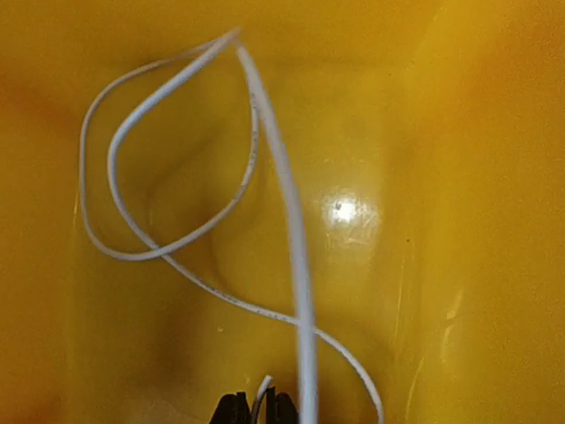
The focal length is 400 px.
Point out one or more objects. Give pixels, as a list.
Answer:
- thin white cable [299, 243]

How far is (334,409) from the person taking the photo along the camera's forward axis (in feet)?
0.327

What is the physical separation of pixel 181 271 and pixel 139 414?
0.047m

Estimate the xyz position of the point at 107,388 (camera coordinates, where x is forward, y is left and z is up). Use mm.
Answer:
(103, 52, -54)

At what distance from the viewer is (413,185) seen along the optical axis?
4.02 inches

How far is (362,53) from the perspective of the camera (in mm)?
97

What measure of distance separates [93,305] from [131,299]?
0.013 m

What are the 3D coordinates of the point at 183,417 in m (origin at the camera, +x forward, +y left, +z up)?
(0.102, 0.028, -0.060)

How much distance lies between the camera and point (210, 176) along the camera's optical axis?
0.352 feet

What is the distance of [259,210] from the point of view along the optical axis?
10.6 cm

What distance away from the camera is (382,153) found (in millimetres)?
104

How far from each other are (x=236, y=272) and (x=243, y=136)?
0.037 meters

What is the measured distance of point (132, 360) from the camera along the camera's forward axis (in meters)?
0.104

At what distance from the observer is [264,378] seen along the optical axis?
101 millimetres
